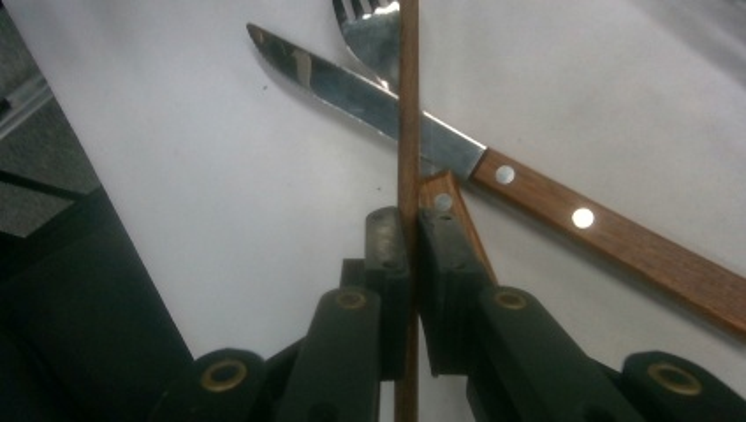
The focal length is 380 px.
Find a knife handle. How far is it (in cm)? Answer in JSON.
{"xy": [687, 276], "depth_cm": 11.1}
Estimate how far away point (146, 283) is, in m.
0.205
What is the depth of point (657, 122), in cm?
13.1
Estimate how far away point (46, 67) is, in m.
0.183
